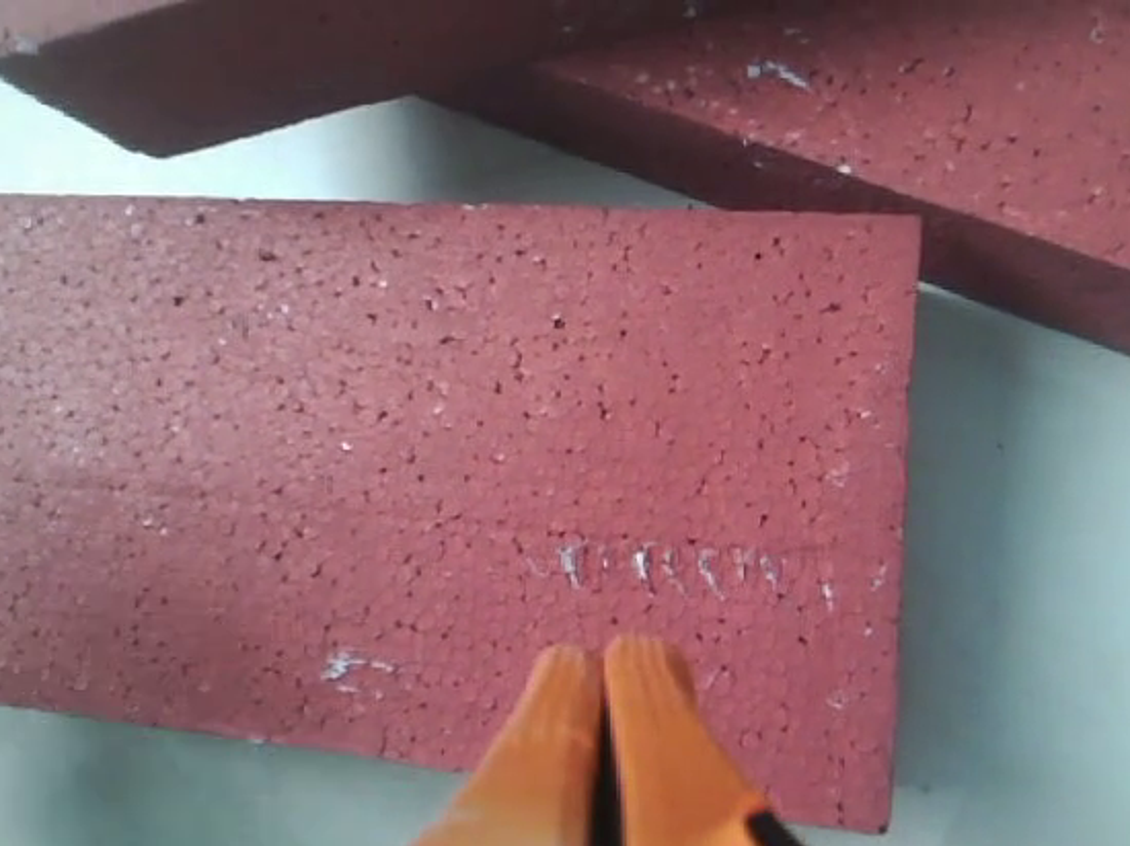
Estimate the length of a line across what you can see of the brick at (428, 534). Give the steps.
Physical size ≈ 11.5 cm
Edge pixels: (422, 763), (439, 205)
Apparent size = √((439 − 422)² + (763 − 205)²) = 558 px
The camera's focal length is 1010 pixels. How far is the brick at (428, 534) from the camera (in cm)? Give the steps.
Distance from the camera = focal length × physical size ÷ apparent size = 1010 × 11.5 ÷ 558 = 20.8 cm
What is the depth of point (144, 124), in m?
0.226
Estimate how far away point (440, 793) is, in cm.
25.3
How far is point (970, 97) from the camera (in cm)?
19.7
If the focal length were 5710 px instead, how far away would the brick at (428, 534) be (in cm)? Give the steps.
Distance from the camera = focal length × physical size ÷ apparent size = 5710 × 11.5 ÷ 558 = 117.7 cm
